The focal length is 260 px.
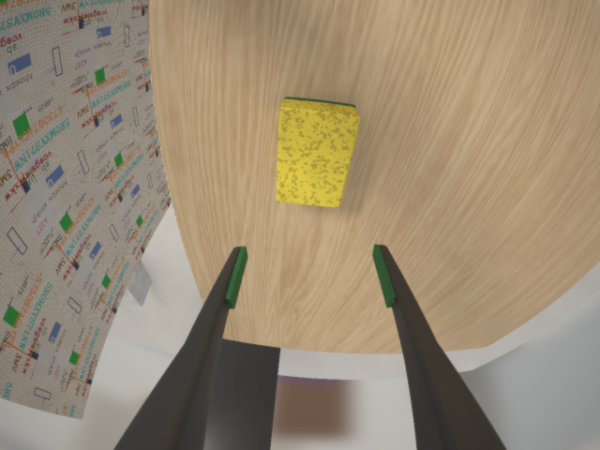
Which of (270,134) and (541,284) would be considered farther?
(541,284)

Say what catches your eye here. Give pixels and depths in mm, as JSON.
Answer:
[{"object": "sponge", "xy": [314, 150], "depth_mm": 200}]

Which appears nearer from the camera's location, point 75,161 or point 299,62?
point 299,62

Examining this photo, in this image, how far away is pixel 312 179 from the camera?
22.1 centimetres

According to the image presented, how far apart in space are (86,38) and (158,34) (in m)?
0.442

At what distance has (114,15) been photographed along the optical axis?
352 millimetres

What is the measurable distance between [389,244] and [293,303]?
0.718ft

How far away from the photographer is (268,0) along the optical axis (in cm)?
13.9

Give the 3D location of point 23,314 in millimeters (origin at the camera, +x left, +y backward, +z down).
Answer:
(544, -270, 176)

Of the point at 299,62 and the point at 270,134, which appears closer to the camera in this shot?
the point at 299,62

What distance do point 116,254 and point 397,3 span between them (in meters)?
0.844

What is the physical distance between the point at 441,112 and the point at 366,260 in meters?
0.220

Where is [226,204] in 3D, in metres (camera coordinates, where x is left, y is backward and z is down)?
(0.086, -0.291, -0.024)

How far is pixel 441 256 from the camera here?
335mm

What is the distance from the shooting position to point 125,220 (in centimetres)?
66.7

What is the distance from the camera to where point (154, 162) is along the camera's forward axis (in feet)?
2.595

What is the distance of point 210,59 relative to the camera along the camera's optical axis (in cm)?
17.4

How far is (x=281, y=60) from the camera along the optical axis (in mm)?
175
